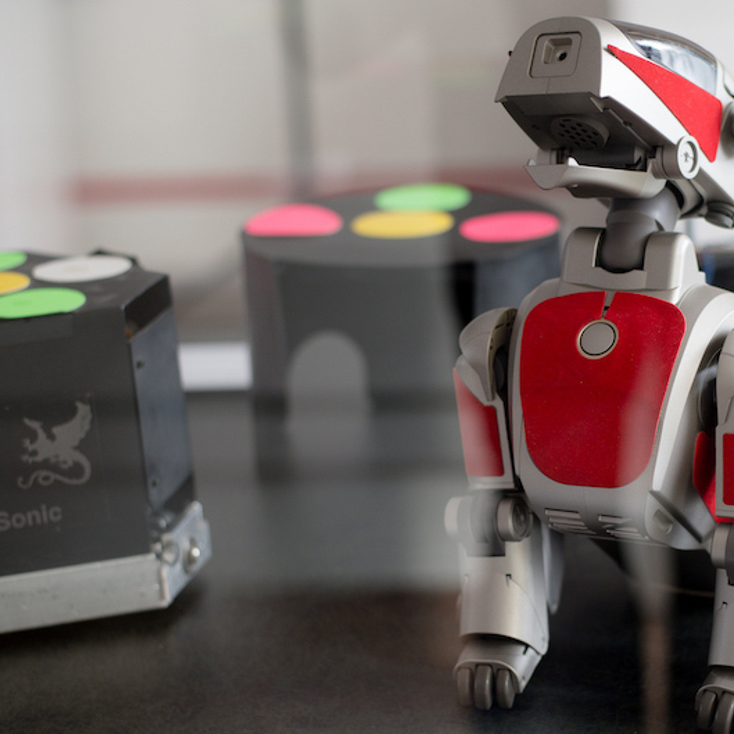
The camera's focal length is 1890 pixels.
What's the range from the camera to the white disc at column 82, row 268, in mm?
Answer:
865 millimetres from the camera.
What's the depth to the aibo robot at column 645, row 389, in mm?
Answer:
Its depth is about 716 millimetres.
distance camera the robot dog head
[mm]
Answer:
Around 693 millimetres.
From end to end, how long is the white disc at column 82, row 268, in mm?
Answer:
44 millimetres end to end.
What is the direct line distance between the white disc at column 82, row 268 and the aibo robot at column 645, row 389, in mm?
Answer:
approx 297 millimetres
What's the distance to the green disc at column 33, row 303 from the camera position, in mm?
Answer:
823 millimetres from the camera.
